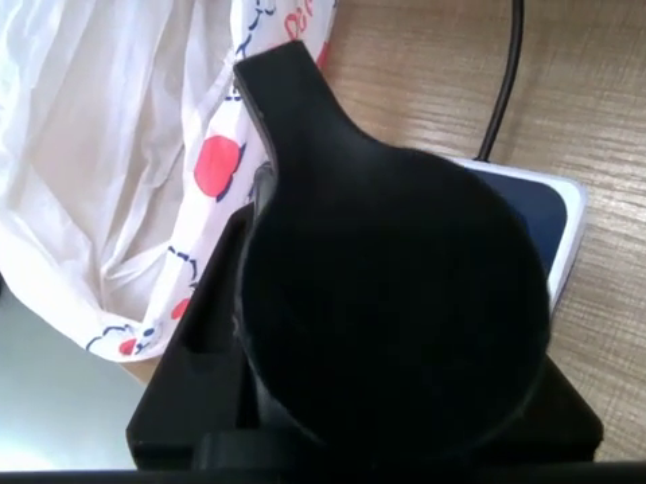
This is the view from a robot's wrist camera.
Relative to the camera, the spot at (x=101, y=281) sits at a depth of 32.0 centimeters.
Taking depth into account, the spot at (x=638, y=51) and the spot at (x=104, y=51) are 31.2 centimeters apart.
The real-world distance between the spot at (x=101, y=281) and the spot at (x=115, y=416) is approximately 122.1 centimeters.
A string stretched from the spot at (x=594, y=382) to the spot at (x=537, y=170) would measure 9.4 centimeters.
Looking through the camera, the spot at (x=594, y=382) is about 18.7 centimeters away.
